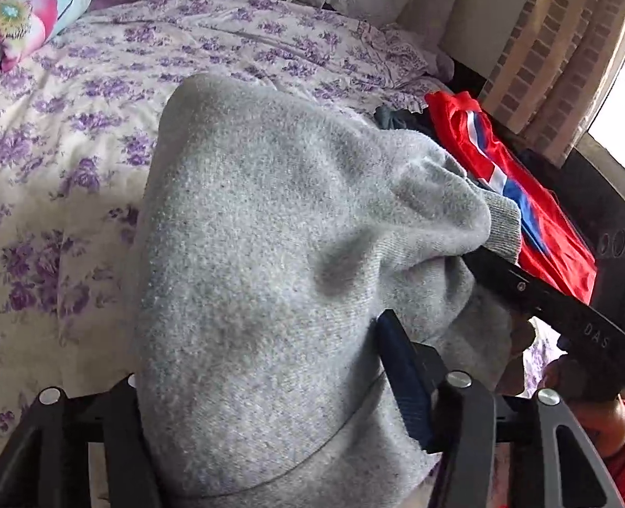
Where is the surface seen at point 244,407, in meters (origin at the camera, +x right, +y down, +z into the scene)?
(-0.017, 0.040, 0.076)

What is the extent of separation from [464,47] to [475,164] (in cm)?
66.6

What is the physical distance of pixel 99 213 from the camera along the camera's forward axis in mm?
189

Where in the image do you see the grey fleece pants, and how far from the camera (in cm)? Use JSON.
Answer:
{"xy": [259, 270], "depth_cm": 9.7}

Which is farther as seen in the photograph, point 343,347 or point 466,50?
point 466,50

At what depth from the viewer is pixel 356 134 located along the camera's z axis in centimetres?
14.0

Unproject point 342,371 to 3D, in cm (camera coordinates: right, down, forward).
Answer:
(1.0, 3.8, 9.9)

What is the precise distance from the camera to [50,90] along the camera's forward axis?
0.26 metres

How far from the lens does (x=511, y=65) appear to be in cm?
58.7

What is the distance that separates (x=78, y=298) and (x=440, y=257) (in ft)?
0.64

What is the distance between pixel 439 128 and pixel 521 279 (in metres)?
0.45

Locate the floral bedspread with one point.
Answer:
[12, 186]

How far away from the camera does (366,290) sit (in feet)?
0.36

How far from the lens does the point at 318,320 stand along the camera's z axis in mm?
97

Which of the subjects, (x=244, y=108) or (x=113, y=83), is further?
(x=113, y=83)

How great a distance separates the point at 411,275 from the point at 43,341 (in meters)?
0.19

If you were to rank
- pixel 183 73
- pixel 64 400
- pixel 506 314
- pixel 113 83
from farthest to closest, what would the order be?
pixel 183 73 > pixel 113 83 > pixel 506 314 > pixel 64 400

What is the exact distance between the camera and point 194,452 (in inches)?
2.47

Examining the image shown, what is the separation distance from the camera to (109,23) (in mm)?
443
